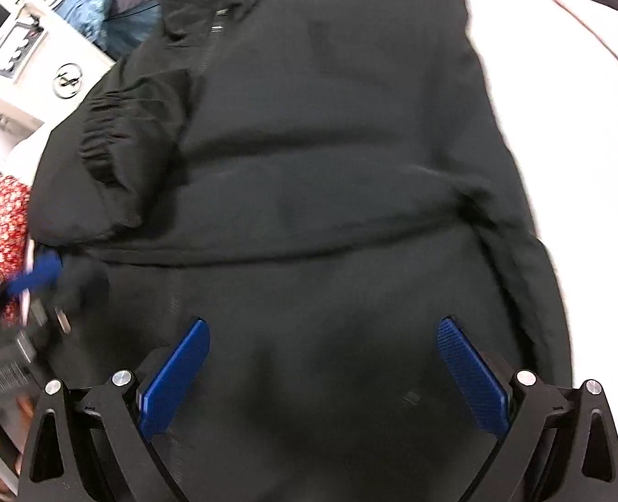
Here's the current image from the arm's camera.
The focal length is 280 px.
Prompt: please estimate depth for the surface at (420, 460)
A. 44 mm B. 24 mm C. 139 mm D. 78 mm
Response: C

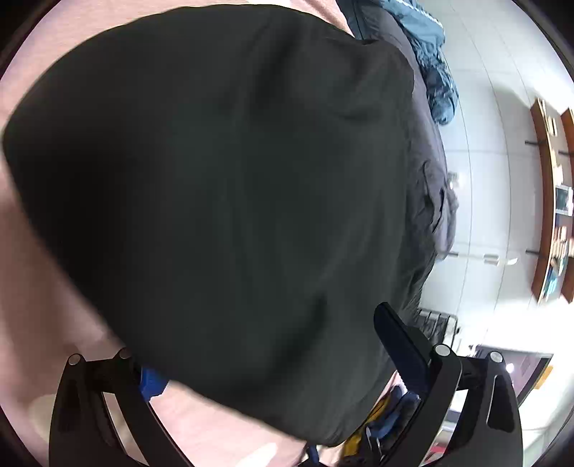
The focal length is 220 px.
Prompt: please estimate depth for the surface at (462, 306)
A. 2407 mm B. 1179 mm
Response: B

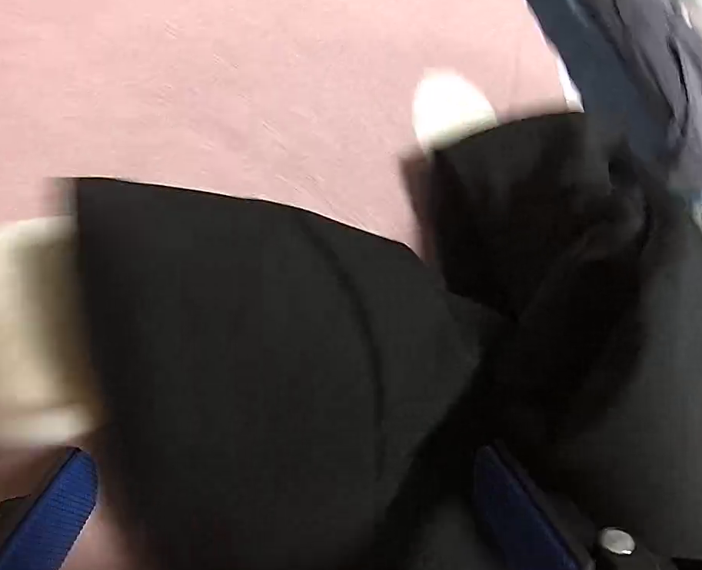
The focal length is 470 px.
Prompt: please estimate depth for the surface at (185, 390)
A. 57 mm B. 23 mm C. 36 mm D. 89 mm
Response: D

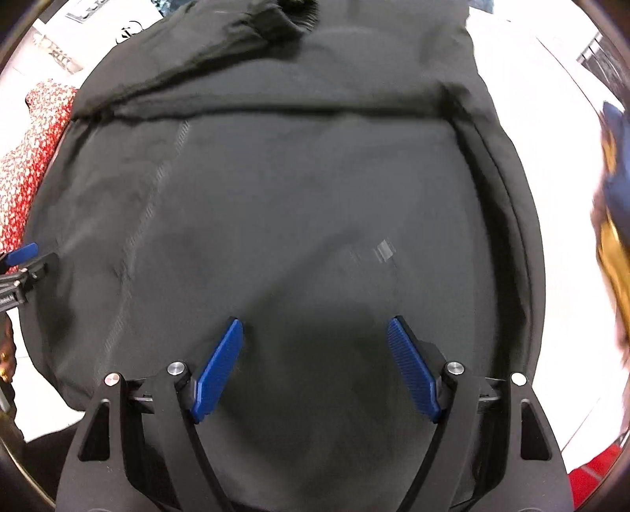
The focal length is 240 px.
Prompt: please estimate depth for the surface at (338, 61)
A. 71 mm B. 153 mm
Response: B

